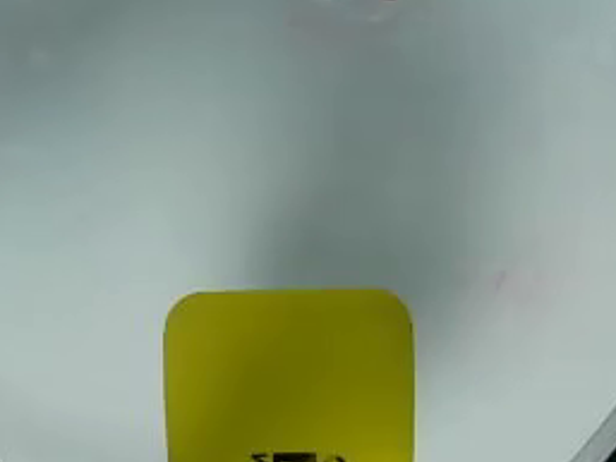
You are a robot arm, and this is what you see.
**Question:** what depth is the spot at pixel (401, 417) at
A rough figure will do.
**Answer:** Its depth is about 8 cm.

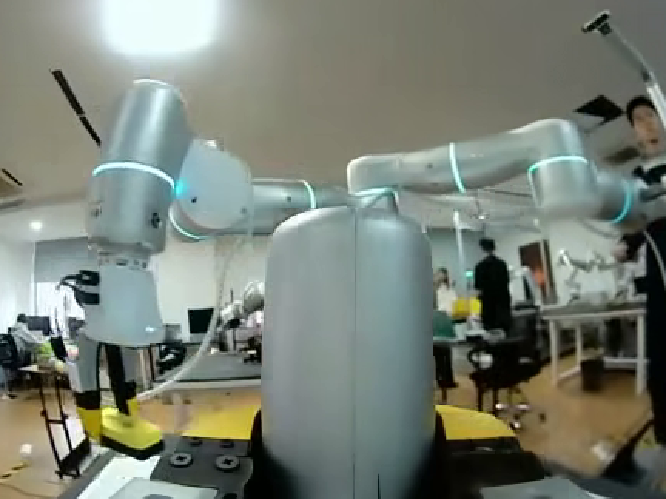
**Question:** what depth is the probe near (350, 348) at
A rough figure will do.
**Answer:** Its depth is about 7 cm.

